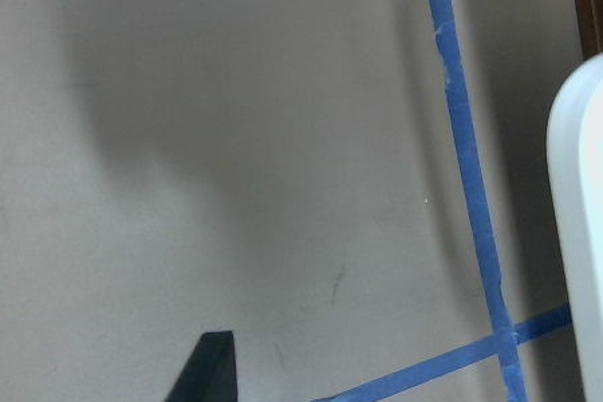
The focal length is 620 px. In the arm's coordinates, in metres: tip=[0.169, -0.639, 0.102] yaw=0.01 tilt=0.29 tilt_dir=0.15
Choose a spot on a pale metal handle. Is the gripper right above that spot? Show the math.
Pale metal handle: pixel (598, 239)
Spot straight below the gripper: (334, 238)
Gap right in the image ≈ 0.037 m
Gap up in the image ≈ 0.029 m
Image right, in the arm's axes = (cos(yaw), sin(yaw)) = (cos(0.01), sin(0.01)) = (1.000, 0.010)
Image up, in the arm's axes = (-sin(yaw), cos(yaw)) = (-0.010, 1.000)
Move = gap right × image right + gap up × image up = 0.037 × (1.000, 0.010) + 0.029 × (-0.010, 1.000) = (0.037, 0.029) m
New position = tip + move = (0.169, -0.639) + (0.037, 0.029) = (0.206, -0.610) m
Distance to move = √(0.037² + 0.029²) = 0.047 m
Lined up (within 0.02 m)? 0.047 ≥ 0.02, so no
